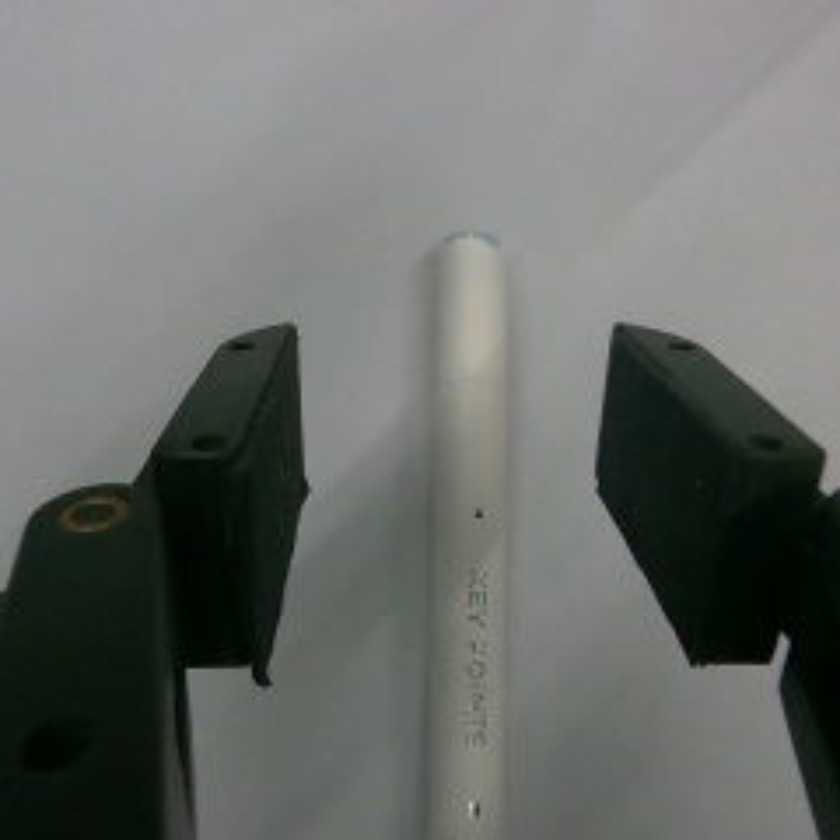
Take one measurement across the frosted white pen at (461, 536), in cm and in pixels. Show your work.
Actual size ≈ 1.2 cm
Opposite edges: (436, 536), (506, 538)
Size in the image = √((506 - 436)² + (538 - 536)²) = 70 px
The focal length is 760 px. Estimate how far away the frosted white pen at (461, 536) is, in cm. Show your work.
Distance = focal length · actual size / size in the image = 760 · 1.2 / 70 = 13.0 cm
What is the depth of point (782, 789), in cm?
13.2
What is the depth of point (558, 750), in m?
0.134
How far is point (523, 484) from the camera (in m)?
0.142
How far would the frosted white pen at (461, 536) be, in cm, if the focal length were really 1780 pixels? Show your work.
Distance = focal length · actual size / size in the image = 1780 · 1.2 / 70 = 30.5 cm
